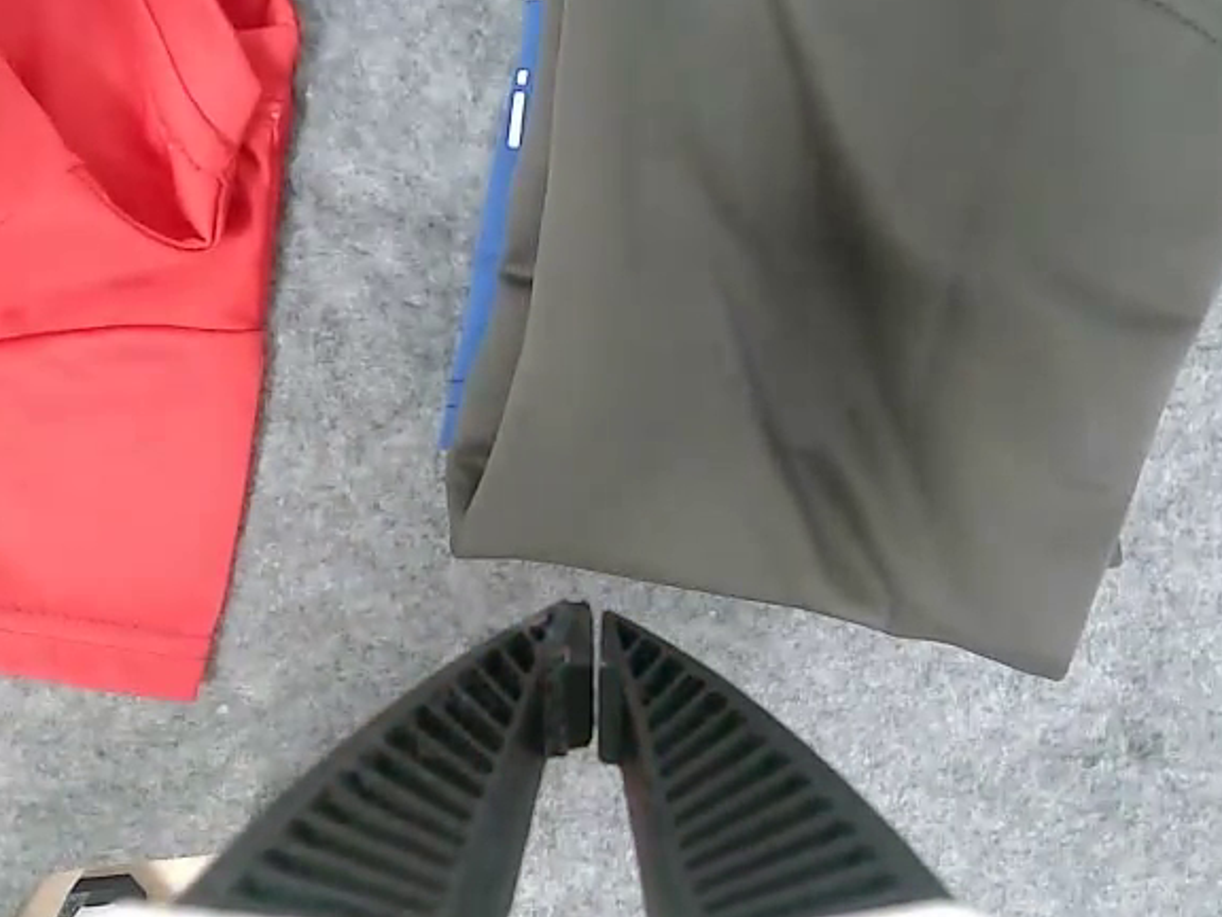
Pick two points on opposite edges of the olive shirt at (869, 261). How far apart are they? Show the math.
Actual size: about 14.4 cm
Edge pixels: (513, 189), (1196, 329)
Apparent size = sqrt((1196 - 513)^2 + (329 - 189)^2) = 697 px
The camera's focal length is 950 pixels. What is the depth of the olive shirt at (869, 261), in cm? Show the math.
Distance = focal length * actual size / apparent size = 950 * 14.4 / 697 = 19.6 cm
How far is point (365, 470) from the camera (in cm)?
25.7
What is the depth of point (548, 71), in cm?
20.1
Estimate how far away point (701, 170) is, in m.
0.205
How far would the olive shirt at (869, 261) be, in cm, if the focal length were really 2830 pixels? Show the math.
Distance = focal length * actual size / apparent size = 2830 * 14.4 / 697 = 58.5 cm
